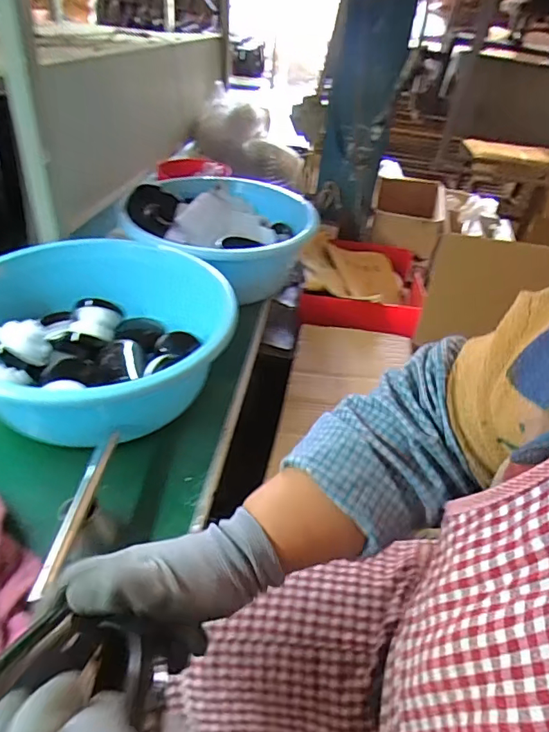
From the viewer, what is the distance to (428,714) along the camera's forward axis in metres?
0.252

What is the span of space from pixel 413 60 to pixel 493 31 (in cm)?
20.3

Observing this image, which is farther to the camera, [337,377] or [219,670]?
[337,377]

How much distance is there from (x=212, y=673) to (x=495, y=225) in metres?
1.406

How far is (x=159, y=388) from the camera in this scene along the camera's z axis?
22.45 inches

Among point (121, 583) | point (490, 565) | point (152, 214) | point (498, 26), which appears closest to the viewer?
point (490, 565)

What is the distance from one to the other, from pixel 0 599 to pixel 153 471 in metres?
0.201

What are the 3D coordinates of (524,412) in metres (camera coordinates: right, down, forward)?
(0.141, 0.026, 0.280)

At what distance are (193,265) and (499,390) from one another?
562mm

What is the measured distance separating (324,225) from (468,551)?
94.4 centimetres

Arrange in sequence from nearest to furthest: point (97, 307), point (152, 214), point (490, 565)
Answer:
point (490, 565), point (97, 307), point (152, 214)

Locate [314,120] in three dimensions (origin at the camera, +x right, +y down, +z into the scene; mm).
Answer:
(84, -515, 1042)

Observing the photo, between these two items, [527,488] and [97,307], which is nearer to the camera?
[527,488]

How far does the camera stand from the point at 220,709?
42.4 cm

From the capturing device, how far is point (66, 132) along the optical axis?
4.570ft

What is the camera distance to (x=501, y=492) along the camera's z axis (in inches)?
10.43

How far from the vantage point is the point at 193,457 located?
65.7cm

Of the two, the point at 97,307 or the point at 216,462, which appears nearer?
the point at 216,462

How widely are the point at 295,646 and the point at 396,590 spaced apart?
101mm

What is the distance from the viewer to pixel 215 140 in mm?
1515

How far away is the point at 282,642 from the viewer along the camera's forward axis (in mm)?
420

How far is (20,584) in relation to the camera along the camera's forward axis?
0.486 m

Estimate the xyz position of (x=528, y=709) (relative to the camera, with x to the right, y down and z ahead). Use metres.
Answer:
(0.103, 0.139, 0.201)
